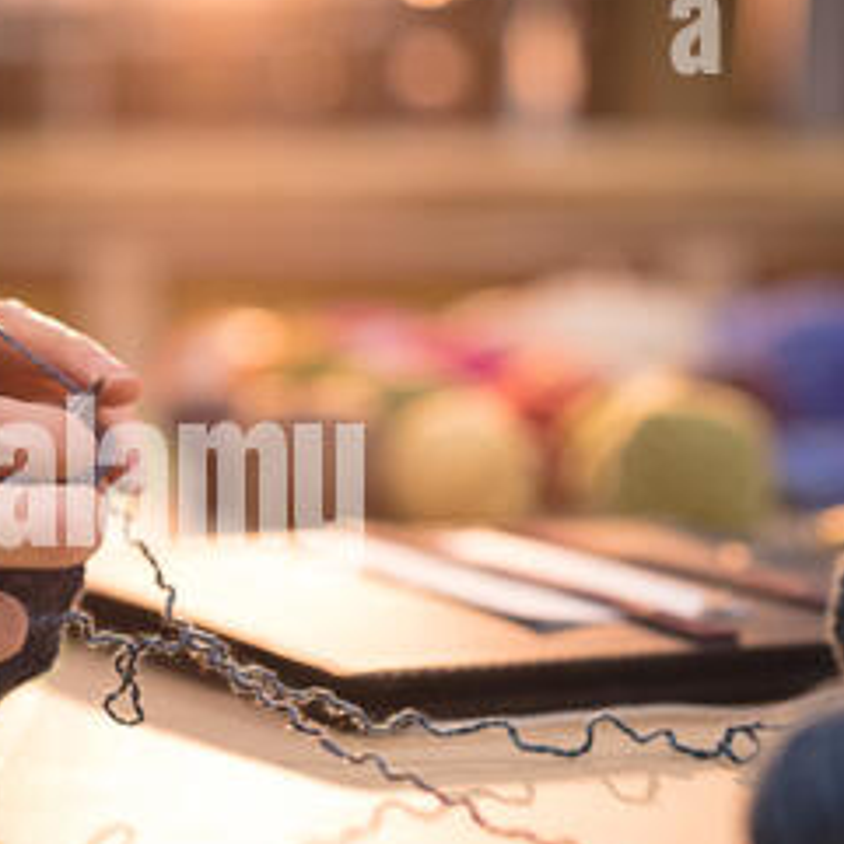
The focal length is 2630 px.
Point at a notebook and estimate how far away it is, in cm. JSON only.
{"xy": [492, 614], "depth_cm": 78.8}
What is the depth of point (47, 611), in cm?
69.8
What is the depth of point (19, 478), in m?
0.643
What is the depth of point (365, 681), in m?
0.722
